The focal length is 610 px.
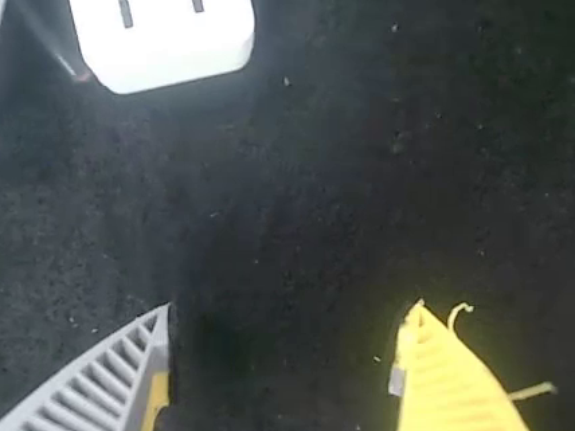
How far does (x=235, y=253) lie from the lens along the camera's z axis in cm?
13.1

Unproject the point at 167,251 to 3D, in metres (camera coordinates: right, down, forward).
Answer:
(-0.026, 0.008, 0.129)

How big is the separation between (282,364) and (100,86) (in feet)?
0.233

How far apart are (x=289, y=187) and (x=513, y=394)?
6.7 centimetres

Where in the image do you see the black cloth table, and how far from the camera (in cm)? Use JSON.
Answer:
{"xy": [388, 126], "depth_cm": 13.2}

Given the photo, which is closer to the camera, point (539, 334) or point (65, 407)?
point (65, 407)

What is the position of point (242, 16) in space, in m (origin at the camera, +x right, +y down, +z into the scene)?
(-0.008, -0.034, 0.106)

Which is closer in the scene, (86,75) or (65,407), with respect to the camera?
(65,407)

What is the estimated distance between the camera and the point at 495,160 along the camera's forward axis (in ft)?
0.442

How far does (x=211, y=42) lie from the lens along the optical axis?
0.107 meters

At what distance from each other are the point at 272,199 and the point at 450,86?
44mm

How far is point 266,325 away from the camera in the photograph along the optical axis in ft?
0.434

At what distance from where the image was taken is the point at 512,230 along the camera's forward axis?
136 mm

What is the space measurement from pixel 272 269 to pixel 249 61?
44mm

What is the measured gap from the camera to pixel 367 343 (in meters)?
0.134

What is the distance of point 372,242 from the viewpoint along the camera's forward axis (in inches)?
5.25

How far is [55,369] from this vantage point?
0.128 meters
